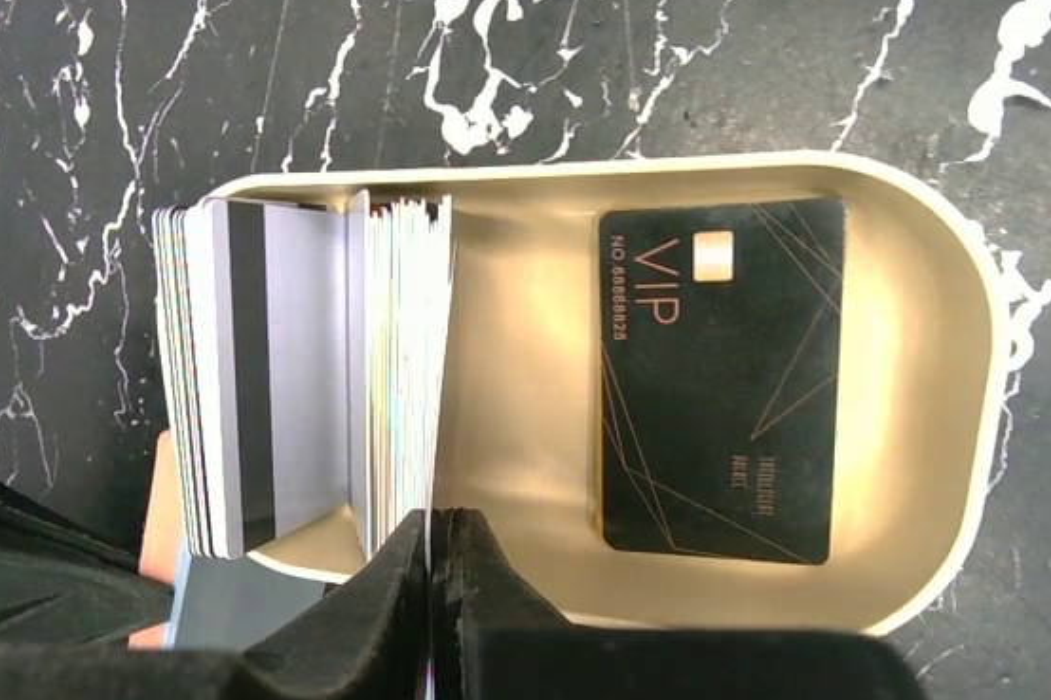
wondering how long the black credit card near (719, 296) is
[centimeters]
Best guess, 8.4 cm.
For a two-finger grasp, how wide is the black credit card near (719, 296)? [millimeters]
Around 54 mm, I'd say.
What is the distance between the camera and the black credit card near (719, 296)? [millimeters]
173 mm from the camera.
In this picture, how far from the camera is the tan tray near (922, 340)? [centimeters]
It's about 15.9 cm away.
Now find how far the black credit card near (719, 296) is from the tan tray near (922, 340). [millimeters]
~43 mm
